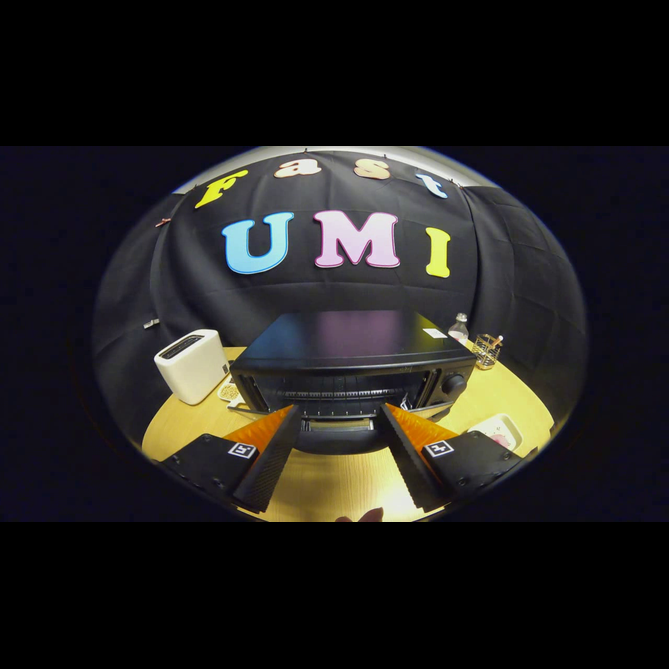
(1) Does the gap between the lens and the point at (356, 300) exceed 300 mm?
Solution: Yep.
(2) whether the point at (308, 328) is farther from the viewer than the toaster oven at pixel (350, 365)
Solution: Yep.
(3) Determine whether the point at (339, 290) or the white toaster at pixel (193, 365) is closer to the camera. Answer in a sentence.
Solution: That's the white toaster at pixel (193, 365).
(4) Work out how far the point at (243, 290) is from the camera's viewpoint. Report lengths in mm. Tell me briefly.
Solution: Looks like 624 mm.
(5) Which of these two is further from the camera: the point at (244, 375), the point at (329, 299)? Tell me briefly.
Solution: Looks like the point at (329, 299).
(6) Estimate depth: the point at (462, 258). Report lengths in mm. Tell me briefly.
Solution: Around 632 mm.
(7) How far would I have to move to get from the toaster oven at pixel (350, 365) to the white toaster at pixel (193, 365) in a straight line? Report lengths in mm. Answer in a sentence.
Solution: It's about 390 mm.
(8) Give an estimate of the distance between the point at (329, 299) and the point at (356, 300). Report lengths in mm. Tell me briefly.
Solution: Close to 112 mm.
